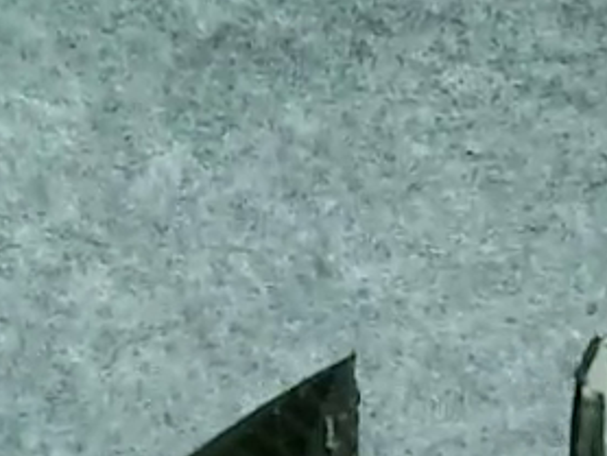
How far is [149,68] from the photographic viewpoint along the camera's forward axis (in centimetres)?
17.5

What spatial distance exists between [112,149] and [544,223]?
0.077 meters

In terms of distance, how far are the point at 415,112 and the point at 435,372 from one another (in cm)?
4.7

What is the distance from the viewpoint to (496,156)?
0.170 meters

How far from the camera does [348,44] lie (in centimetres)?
17.0

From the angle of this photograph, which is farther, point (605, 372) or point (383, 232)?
point (383, 232)

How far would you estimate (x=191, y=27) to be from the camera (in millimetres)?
173

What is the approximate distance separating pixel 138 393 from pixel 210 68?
0.061 meters

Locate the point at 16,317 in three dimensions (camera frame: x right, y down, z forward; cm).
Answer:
(-5.2, 1.6, 18.6)

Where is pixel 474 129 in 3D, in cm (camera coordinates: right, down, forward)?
(3.0, -1.7, 17.0)

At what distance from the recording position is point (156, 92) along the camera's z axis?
0.175 m

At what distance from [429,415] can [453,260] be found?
3.0 centimetres

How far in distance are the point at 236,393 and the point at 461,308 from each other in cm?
4.4

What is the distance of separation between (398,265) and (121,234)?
50 mm

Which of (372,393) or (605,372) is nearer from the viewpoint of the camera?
(605,372)

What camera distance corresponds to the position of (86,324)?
184 mm

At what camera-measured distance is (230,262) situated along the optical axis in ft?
0.588

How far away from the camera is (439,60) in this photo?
0.168 metres

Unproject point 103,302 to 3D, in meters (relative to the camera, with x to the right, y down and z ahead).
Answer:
(-0.036, 0.013, 0.183)

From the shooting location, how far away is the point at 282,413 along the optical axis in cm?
12.1
